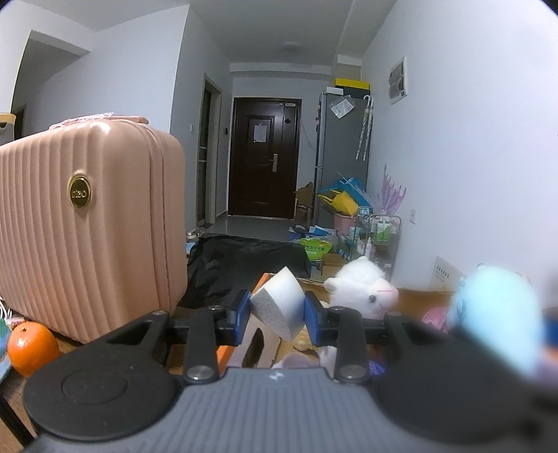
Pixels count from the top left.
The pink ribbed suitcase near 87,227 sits 170 mm from the camera.
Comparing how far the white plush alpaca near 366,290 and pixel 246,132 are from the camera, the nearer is the white plush alpaca near 366,290.
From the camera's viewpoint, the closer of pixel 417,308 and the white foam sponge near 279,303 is the white foam sponge near 279,303.
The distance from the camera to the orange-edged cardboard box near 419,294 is 285 mm.
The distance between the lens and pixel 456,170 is 1028 mm.
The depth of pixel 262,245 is 1046 mm.
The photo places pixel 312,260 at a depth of 2276 mm.
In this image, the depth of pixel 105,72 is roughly 2015 mm.
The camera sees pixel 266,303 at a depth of 135 mm.
